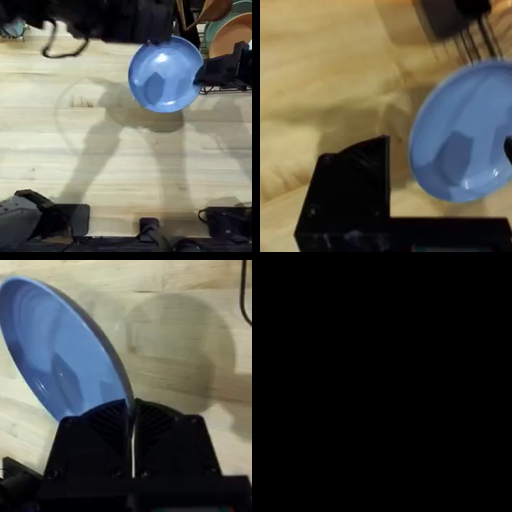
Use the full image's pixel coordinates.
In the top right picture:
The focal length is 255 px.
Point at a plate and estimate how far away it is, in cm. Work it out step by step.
Pixel: (475, 129)
Opposite edges: (436, 197), (510, 62)
Size in the image = sqrt((510 - 436)^2 + (197 - 62)^2) = 154 px
Real size: about 17.3 cm
Depth = focal length * real size / size in the image = 255 * 17.3 / 154 = 28.6 cm
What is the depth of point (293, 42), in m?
0.41
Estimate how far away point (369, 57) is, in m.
0.45
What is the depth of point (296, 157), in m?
0.40
